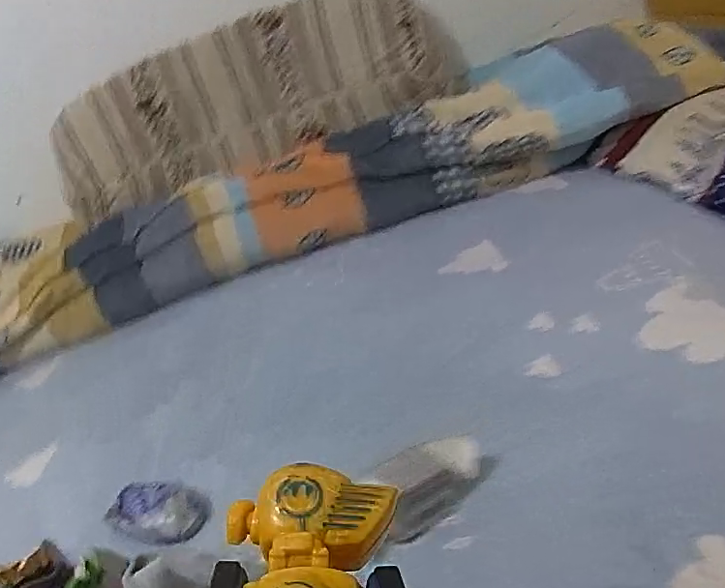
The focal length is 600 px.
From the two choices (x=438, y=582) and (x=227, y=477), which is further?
(x=227, y=477)

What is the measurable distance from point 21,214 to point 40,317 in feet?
1.505

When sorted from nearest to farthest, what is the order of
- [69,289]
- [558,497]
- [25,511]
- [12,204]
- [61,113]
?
[558,497] < [25,511] < [69,289] < [61,113] < [12,204]

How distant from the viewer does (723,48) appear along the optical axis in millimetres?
810

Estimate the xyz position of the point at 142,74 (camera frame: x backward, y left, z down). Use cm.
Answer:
(-108.2, 42.0, -46.0)

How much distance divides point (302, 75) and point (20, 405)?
769mm

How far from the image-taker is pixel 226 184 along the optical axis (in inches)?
37.27

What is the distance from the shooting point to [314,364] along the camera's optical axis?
616mm

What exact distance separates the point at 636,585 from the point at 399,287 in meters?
0.495

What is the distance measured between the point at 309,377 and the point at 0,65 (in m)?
1.113

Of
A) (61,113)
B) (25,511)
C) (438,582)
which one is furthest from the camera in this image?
(61,113)

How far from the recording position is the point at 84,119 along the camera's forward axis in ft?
3.512

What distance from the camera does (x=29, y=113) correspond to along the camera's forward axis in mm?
1163

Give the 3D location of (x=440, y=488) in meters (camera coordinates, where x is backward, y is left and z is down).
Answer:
(-0.364, -0.052, 0.123)

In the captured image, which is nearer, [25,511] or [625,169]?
[25,511]

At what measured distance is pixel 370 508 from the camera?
0.409 feet

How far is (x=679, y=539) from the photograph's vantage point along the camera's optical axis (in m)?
0.291

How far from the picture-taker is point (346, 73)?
1067 mm

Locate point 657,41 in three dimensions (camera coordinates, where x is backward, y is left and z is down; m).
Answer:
(-0.861, -0.502, -0.455)

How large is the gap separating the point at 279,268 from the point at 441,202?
0.907 ft

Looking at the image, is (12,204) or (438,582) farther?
(12,204)

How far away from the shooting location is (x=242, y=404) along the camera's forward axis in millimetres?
583

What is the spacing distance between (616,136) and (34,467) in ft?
3.207
